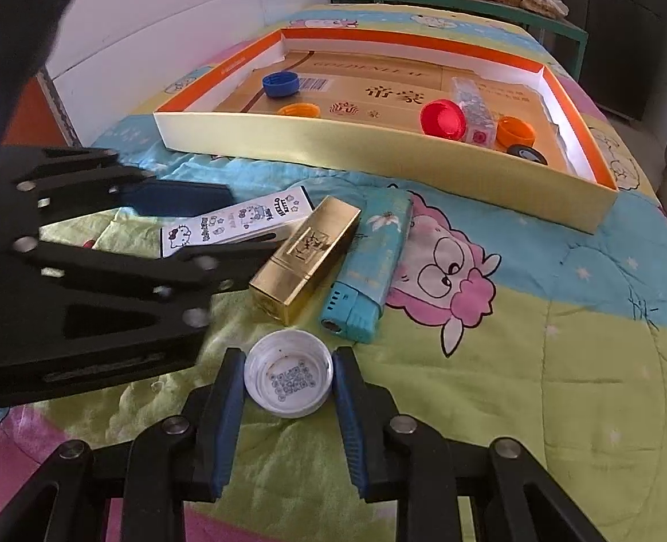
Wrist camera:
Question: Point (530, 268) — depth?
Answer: 155 mm

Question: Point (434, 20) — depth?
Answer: 507 mm

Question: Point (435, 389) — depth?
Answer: 122 mm

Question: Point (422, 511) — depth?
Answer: 54 mm

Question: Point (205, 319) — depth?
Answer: 95 mm

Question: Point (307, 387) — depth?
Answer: 116 mm

